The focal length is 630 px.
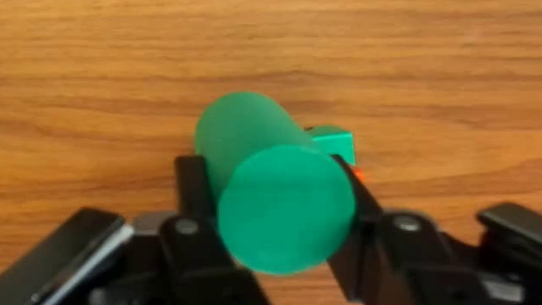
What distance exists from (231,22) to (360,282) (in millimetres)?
163

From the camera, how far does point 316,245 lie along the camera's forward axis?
151mm

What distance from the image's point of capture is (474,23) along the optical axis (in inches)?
11.68

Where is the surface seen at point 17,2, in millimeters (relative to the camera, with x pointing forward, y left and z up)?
(265, 112, 67)

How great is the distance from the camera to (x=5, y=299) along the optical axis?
0.097m

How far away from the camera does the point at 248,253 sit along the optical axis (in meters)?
0.149

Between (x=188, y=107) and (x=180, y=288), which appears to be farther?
(x=188, y=107)

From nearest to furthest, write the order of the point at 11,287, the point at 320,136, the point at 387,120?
the point at 11,287, the point at 320,136, the point at 387,120

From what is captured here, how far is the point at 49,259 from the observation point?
11.0cm

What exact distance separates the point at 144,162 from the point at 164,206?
2.2 cm

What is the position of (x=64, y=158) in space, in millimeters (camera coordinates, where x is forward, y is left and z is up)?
(275, 93, -3)

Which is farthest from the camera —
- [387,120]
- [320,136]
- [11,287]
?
[387,120]

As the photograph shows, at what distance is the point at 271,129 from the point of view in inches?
6.32

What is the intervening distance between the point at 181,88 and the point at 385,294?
0.176 metres

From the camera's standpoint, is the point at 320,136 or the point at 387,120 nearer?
the point at 320,136

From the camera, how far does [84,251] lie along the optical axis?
0.113m

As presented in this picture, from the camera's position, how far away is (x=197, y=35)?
0.279 m

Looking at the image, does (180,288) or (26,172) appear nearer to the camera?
(180,288)

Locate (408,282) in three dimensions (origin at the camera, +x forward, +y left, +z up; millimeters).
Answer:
(108, -22, -21)

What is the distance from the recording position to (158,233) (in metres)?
0.126

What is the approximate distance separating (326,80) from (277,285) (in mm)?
97

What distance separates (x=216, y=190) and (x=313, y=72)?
0.150m
